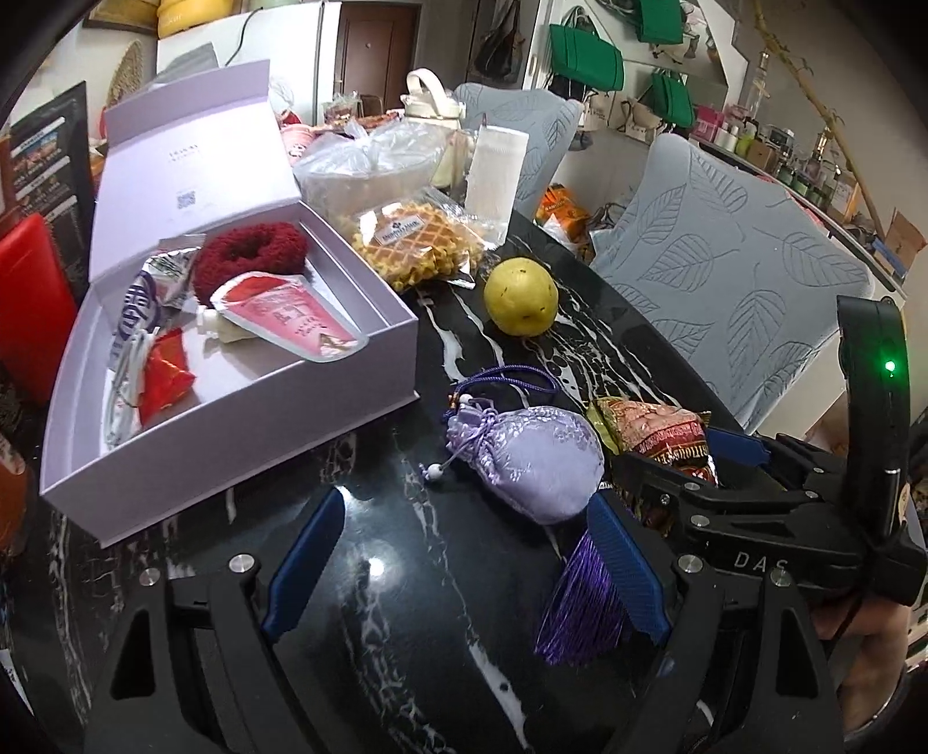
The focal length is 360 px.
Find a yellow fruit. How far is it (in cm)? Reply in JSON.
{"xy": [522, 296], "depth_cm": 22.3}
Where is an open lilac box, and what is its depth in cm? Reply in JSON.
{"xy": [261, 453], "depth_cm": 15.7}
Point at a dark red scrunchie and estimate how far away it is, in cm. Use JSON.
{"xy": [250, 256], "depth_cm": 23.2}
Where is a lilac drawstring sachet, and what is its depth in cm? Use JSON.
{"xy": [534, 459], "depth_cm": 15.2}
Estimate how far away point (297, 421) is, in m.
0.159
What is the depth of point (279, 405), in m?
0.146
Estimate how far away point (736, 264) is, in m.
0.385
